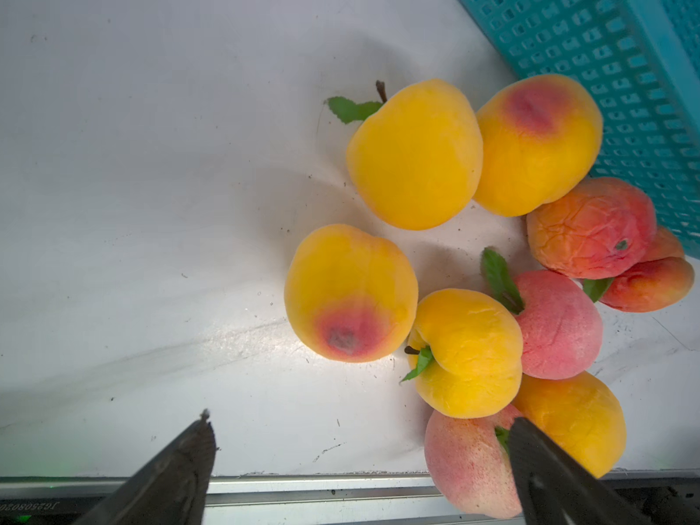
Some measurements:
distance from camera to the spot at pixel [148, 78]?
16.3 cm.

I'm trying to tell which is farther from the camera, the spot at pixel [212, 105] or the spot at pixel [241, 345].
The spot at pixel [241, 345].

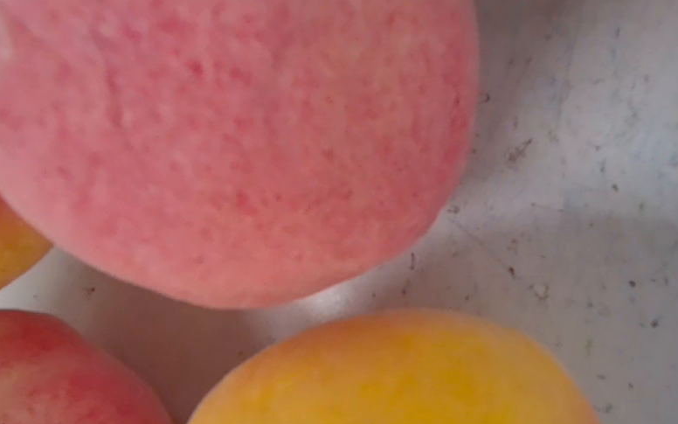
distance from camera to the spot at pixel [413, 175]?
7.8 cm.

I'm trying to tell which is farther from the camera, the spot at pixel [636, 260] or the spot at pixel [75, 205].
The spot at pixel [636, 260].

